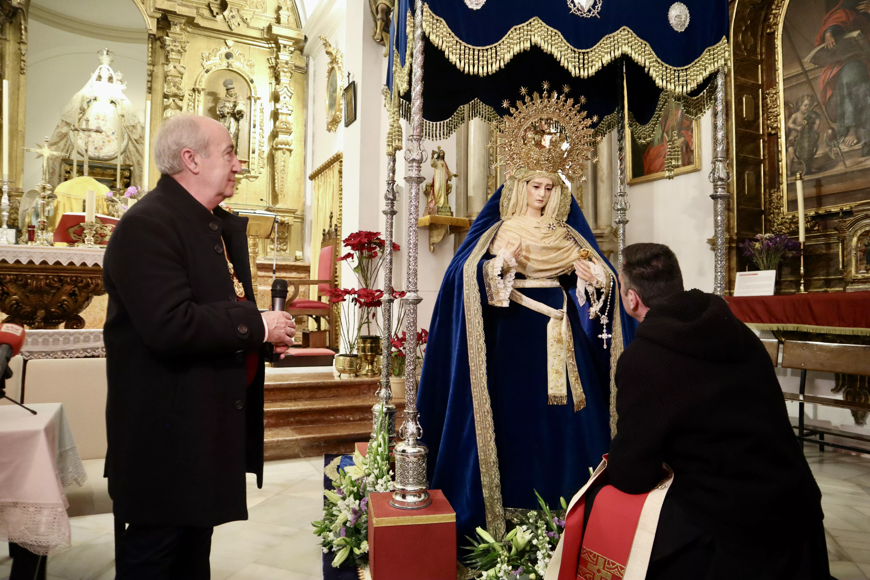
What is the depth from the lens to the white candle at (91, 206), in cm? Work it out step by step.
Opposite edges: (91, 190), (90, 222)
True span across the view ≈ 22.9 cm
Span in pixels = √((91 − 90)² + (222 − 190)²) = 32 px
Focal length ≈ 590 px
Depth = focal length × true span / span in pixels = 590 × 22.9 / 32 = 422.2 cm
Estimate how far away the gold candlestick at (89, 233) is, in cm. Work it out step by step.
Opposite edges: (87, 222), (87, 247)
True span across the view ≈ 17.9 cm
Span in pixels = 247 − 222 = 25 px
Depth = focal length × true span / span in pixels = 590 × 17.9 / 25 = 422.4 cm
